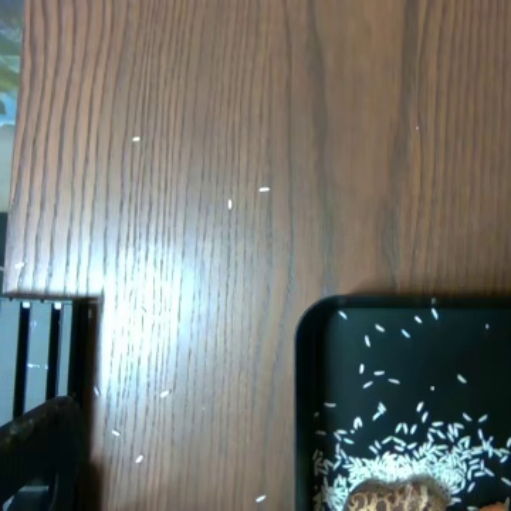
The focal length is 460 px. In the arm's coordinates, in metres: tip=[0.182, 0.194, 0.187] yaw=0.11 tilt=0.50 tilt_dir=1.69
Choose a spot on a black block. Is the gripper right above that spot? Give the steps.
Black block: at (30, 354)
Going straight down, the gripper lands at: (300, 330)
Error right in the image ≈ -0.167 m
Error up in the image ≈ -0.020 m
Image right, in the arm's axes = (cos(yaw), sin(yaw)) = (cos(0.11), sin(0.11)) = (0.994, 0.110)
Image up, in the arm's axes = (-sin(yaw), cos(yaw)) = (-0.110, 0.994)
Move = error right × image right + error up × image up = -0.167 × (0.994, 0.110) + (-0.020) × (-0.110, 0.994) = (-0.164, -0.038) m
Target = tip + move = (0.182, 0.194) + (-0.164, -0.038) = (0.018, 0.156) m
Length of the move = √((-0.164)² + (-0.038)²) = 0.168 m
Lined up (within 0.02 m)? 0.168 ≥ 0.02, so no
